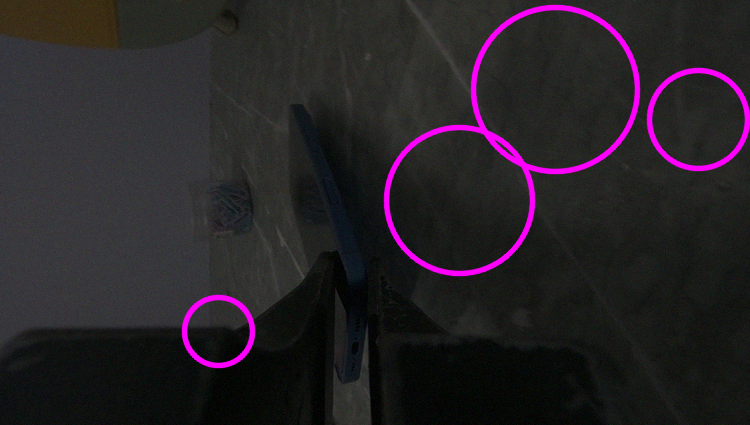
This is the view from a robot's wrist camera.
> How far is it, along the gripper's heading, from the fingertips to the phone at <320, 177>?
3.6 centimetres
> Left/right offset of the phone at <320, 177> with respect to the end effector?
1.7 centimetres to the left
